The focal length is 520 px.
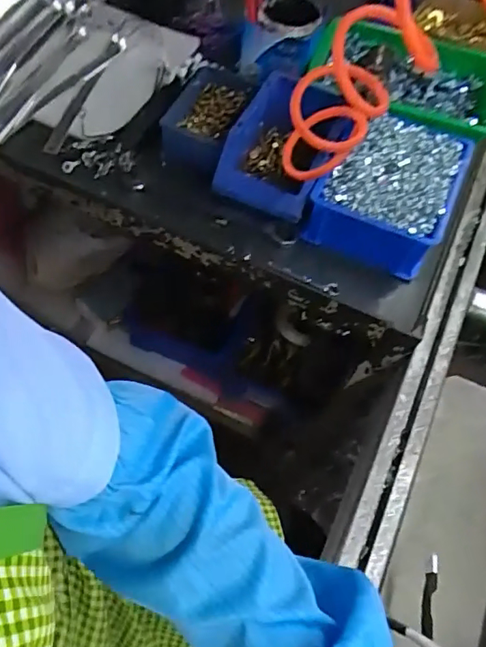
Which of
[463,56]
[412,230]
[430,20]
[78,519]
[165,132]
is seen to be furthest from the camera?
[430,20]

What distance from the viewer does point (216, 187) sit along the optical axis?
0.65 m

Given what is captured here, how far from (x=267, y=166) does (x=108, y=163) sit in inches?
8.08

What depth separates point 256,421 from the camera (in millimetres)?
967

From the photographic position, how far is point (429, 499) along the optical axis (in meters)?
0.51

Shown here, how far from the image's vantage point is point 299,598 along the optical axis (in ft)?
0.95

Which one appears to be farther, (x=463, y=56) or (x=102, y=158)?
(x=463, y=56)

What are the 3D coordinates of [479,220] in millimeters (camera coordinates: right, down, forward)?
(307, -129, 750)

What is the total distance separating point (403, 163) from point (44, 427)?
1.797 ft

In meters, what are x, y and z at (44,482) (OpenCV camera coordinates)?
(-0.099, 0.079, 0.243)

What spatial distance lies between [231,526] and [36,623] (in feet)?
0.40

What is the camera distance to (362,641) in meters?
0.27

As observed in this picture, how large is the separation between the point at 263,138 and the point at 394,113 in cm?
16.2

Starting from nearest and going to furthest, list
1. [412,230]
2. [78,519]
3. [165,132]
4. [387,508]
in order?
1. [78,519]
2. [387,508]
3. [412,230]
4. [165,132]

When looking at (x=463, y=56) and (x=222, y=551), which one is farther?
(x=463, y=56)

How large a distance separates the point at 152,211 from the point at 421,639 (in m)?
0.53

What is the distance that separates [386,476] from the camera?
0.51 meters

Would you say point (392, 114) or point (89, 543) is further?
point (392, 114)

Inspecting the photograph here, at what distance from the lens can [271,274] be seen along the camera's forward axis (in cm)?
62.1

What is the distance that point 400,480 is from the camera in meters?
0.51

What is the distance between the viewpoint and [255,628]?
0.28 m

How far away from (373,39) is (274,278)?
410 mm

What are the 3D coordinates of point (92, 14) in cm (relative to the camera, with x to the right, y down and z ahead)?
(-23.4, -46.4, 84.0)
